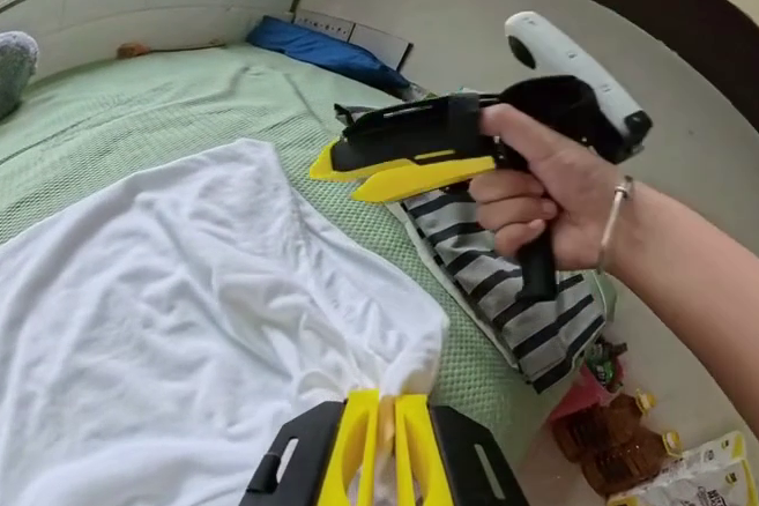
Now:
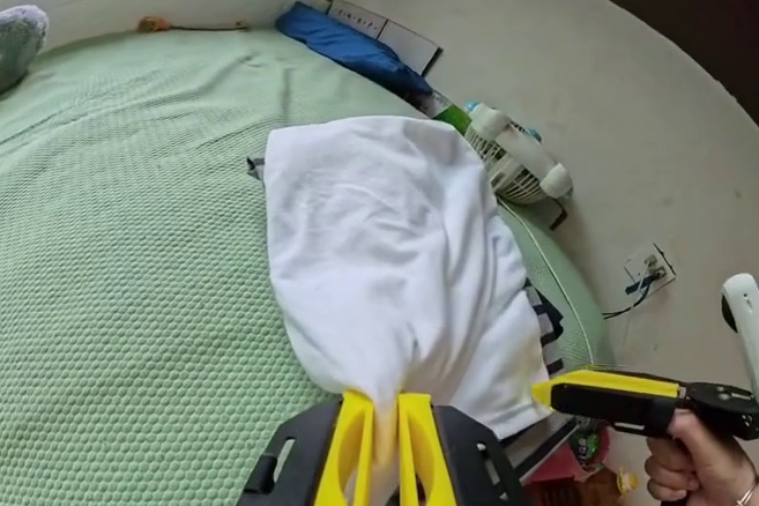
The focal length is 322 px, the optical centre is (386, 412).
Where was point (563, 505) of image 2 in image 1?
[593, 434]
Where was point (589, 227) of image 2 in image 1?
hidden
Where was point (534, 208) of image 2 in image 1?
hidden
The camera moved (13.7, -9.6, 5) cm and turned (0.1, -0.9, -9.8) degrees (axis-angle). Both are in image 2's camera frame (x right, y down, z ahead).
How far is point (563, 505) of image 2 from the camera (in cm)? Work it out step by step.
Match in image 1: (593, 434)
Lens distortion: too large to triangulate
Depth by eye ≈ 94.3 cm
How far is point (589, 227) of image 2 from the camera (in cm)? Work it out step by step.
Match in image 1: hidden, so can't triangulate
Depth by eye ≈ 65.7 cm
